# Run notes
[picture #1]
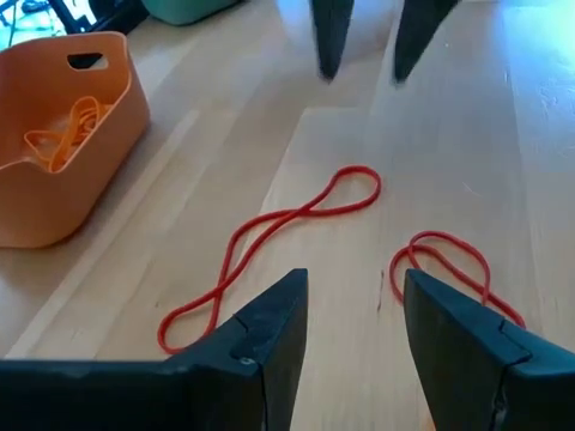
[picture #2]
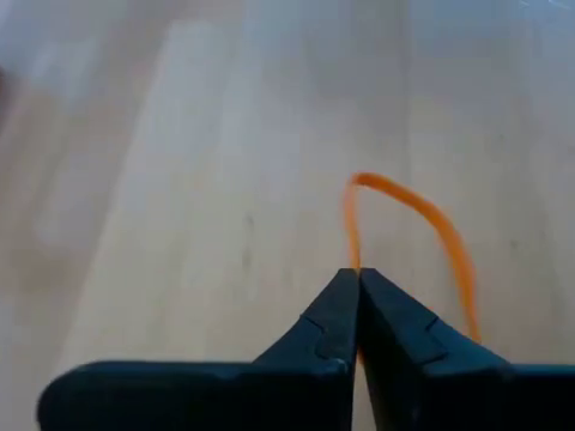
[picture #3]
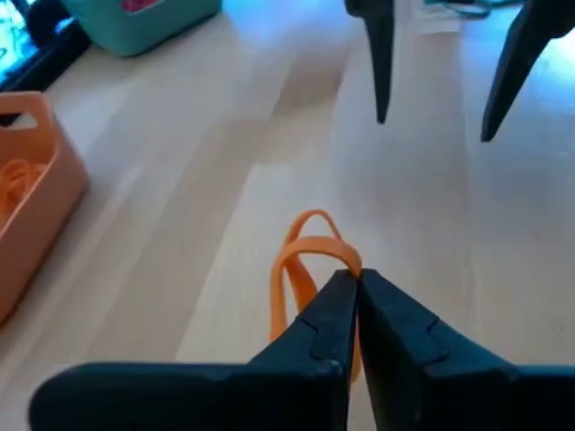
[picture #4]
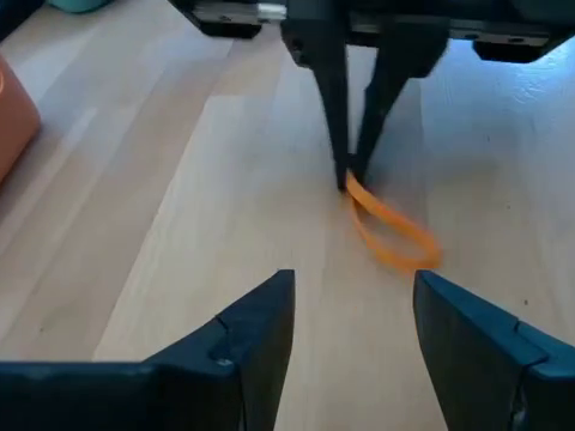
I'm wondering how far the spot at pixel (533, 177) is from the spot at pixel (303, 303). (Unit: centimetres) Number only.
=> 12.1
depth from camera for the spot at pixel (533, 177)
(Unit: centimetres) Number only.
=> 17.1
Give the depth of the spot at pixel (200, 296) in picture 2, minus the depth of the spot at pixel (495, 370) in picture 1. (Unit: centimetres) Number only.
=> 9.9
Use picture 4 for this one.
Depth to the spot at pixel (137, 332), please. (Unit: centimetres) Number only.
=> 16.6
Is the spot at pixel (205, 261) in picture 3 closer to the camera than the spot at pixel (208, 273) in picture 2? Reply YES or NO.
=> NO.
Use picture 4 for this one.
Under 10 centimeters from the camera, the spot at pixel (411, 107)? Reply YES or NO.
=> NO.
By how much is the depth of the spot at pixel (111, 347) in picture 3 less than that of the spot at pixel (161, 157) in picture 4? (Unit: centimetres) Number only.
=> 3.1
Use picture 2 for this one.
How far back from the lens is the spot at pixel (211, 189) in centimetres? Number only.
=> 17.7
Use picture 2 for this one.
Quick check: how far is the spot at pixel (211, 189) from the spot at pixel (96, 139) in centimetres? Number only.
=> 7.9
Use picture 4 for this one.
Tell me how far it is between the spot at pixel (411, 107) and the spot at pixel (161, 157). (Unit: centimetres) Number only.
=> 14.7
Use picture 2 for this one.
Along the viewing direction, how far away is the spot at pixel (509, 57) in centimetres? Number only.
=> 16.4
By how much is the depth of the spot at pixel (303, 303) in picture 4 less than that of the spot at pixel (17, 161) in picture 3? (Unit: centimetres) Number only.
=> 12.2
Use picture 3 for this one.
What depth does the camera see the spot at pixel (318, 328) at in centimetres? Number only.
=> 6.9
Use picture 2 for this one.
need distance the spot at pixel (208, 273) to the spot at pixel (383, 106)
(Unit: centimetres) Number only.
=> 10.4
